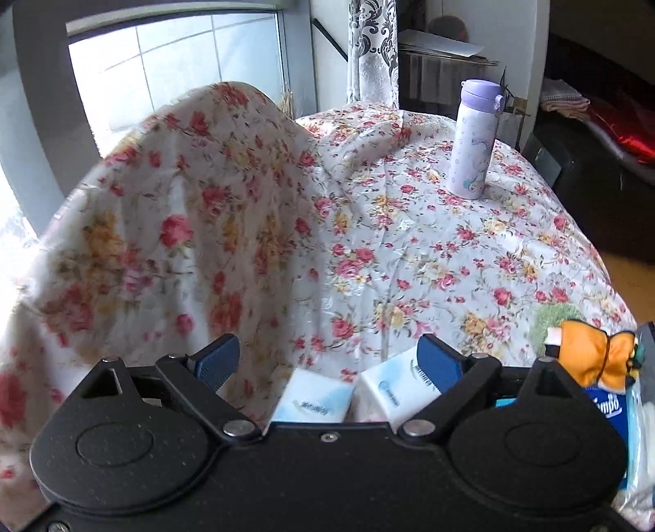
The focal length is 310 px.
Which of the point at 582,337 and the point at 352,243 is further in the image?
the point at 352,243

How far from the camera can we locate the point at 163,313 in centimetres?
16.2

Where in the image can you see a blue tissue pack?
(605, 409)

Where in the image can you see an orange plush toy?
(590, 354)

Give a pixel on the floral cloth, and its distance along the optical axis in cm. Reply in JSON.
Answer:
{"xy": [409, 245], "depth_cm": 35.7}

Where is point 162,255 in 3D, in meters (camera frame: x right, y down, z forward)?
(-0.104, -0.007, 0.170)

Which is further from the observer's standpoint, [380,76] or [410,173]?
[380,76]

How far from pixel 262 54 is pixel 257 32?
0.109 meters

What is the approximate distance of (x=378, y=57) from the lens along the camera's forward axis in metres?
0.702

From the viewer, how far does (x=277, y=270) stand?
12.11 inches

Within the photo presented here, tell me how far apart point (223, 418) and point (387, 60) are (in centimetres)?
87.0

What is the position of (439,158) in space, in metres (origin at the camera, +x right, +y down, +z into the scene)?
(0.200, -0.198, 0.514)

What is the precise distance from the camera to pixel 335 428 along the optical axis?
0.061 meters

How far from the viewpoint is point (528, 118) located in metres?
0.892

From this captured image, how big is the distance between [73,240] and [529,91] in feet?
4.270

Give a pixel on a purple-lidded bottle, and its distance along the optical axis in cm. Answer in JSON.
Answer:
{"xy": [475, 138], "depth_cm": 36.2}

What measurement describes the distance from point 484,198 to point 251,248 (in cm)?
36.1

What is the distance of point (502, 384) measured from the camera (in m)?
0.083

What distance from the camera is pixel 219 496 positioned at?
4.0 centimetres

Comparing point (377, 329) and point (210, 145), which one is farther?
point (377, 329)

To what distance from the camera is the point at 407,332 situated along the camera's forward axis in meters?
0.277
